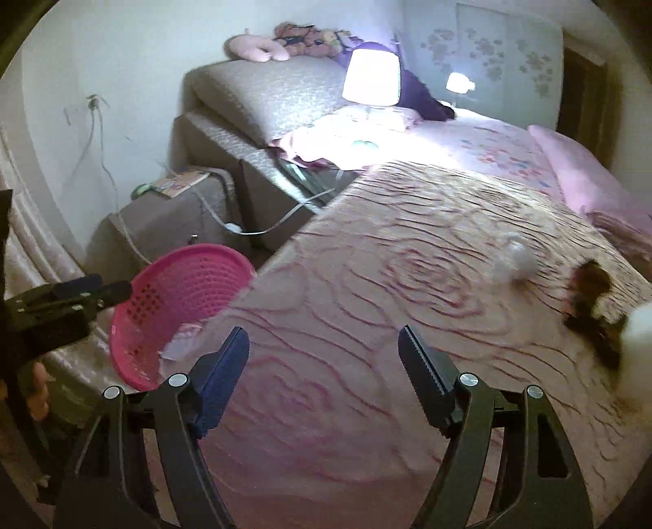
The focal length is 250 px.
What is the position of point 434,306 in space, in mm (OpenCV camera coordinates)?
(76, 26, 159)

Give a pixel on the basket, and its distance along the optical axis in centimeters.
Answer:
(183,285), 33.5 centimeters

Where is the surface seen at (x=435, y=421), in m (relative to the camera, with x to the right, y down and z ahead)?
(0.037, 0.051, 0.066)

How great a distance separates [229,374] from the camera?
8.7 cm

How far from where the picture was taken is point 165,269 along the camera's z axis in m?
0.310

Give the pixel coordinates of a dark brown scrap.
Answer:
(591, 293)

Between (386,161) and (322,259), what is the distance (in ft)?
0.676

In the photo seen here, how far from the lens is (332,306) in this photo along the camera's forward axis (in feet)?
0.539

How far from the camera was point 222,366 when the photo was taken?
83 mm

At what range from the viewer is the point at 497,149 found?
2.777 ft

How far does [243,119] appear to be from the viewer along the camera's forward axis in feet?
2.659

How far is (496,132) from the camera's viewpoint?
3.677ft

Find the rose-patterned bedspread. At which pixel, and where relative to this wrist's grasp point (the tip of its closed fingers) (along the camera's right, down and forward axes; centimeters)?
[367,265], offset (3.2, -3.8, 5.9)

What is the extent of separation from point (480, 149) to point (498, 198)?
2.677 feet

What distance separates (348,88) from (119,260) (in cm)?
114.8

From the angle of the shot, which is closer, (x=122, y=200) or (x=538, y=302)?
(x=538, y=302)

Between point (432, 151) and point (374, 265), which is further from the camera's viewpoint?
point (432, 151)

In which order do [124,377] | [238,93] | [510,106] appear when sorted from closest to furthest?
1. [124,377]
2. [238,93]
3. [510,106]

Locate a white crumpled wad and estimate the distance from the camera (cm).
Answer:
(516, 261), 15.7 cm

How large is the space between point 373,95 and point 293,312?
2.431ft

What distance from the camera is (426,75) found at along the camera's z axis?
2.397 meters
